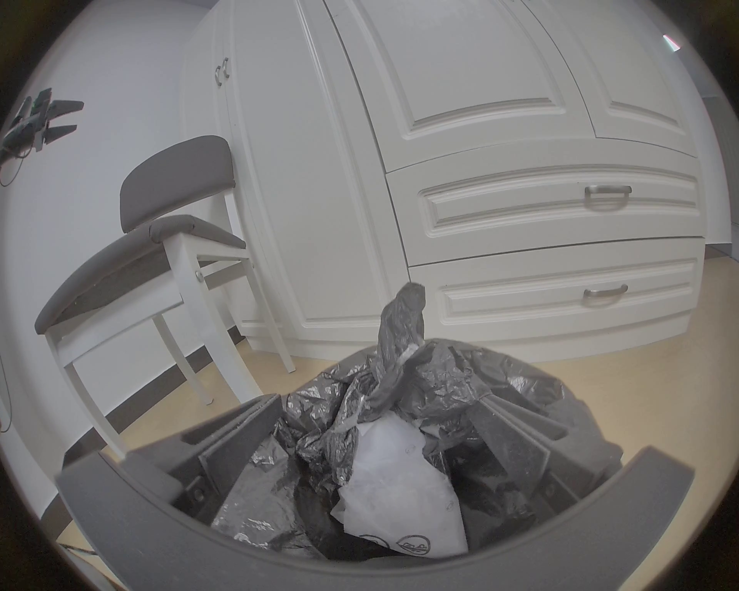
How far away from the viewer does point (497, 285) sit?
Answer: approximately 0.335 m
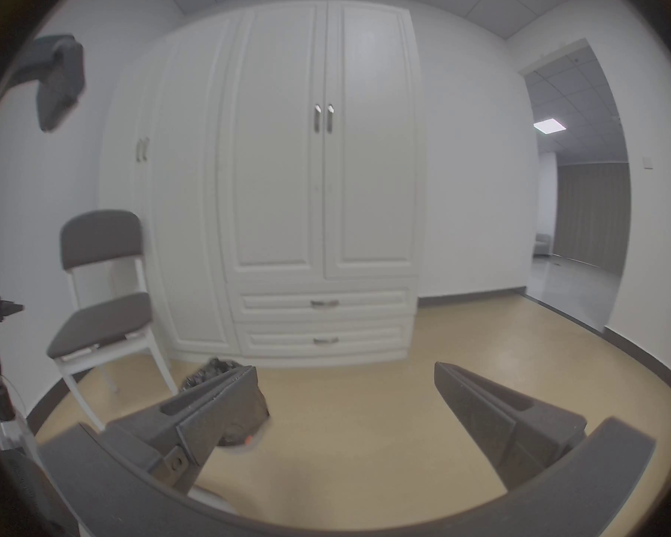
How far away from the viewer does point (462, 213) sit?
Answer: approximately 1.221 m
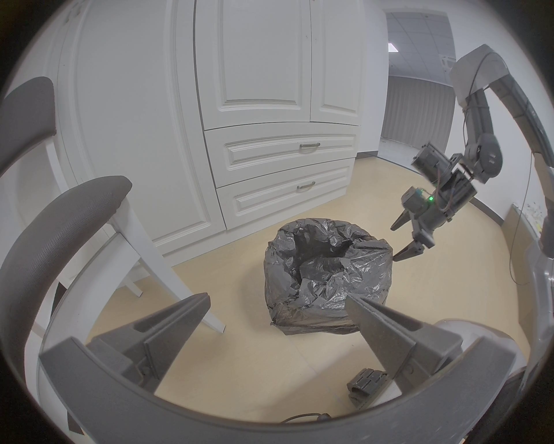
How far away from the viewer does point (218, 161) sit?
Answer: approximately 0.423 m
